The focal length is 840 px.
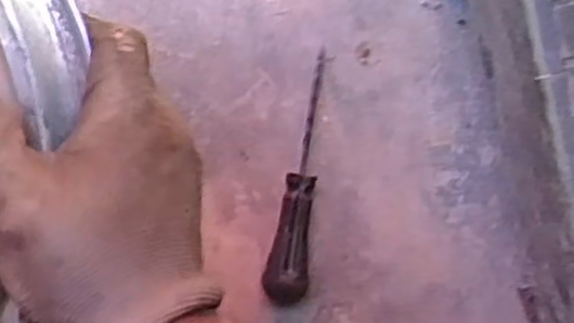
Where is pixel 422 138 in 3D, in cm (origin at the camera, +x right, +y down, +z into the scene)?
(8.3, -1.5, 53.4)

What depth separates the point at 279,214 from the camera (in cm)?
52.1

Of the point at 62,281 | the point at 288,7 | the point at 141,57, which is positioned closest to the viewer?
the point at 62,281

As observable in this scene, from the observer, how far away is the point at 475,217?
543 millimetres

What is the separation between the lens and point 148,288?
31.3 cm

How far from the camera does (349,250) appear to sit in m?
0.536

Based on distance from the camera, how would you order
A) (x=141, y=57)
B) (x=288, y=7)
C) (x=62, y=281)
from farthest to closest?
(x=288, y=7) → (x=141, y=57) → (x=62, y=281)

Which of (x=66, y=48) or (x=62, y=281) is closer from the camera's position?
(x=62, y=281)

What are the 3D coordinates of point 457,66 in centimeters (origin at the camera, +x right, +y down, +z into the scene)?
(10.4, -5.9, 53.2)

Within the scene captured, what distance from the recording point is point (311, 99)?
52.2 cm

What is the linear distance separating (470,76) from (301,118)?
107 mm

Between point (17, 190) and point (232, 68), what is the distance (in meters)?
0.236

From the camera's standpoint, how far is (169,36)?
513 mm

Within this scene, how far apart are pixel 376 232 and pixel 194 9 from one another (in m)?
0.178

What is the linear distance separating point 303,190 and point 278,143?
1.35 inches

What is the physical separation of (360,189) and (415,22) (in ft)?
0.353

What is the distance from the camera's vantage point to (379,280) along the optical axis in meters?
0.538

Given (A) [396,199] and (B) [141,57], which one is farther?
(A) [396,199]

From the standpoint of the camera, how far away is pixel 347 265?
1.758ft

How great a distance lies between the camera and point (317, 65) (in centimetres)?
52.0

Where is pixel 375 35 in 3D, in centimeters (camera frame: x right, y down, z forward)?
(5.4, -7.8, 52.3)

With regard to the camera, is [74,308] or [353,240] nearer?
[74,308]

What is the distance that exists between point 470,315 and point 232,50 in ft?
0.730
